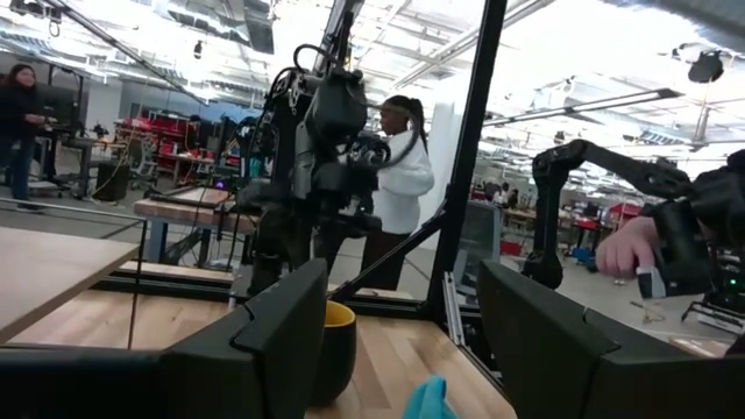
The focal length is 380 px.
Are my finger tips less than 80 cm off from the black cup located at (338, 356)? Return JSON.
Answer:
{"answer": true}
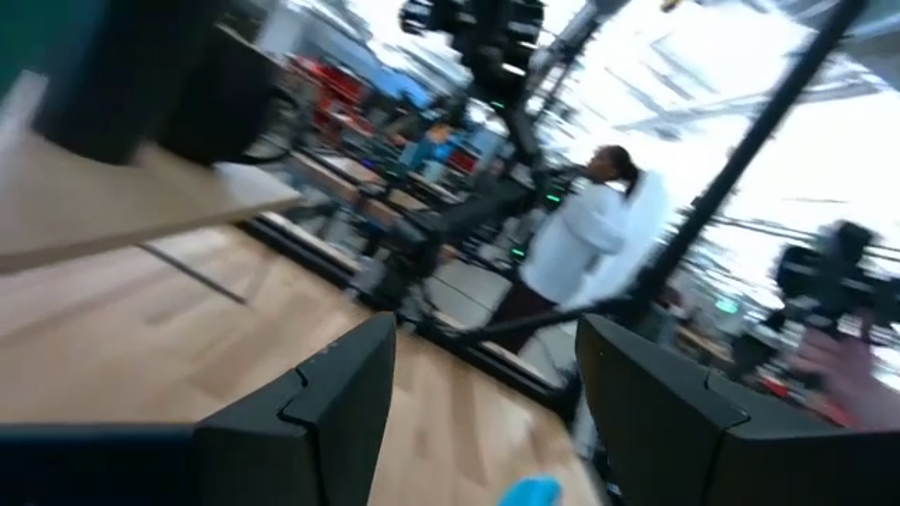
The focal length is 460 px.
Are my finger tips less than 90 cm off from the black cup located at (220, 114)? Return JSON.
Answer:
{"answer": true}
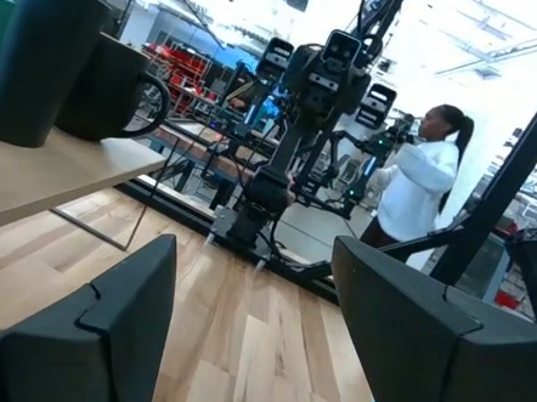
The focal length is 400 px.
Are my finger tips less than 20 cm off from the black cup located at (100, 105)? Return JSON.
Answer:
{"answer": false}
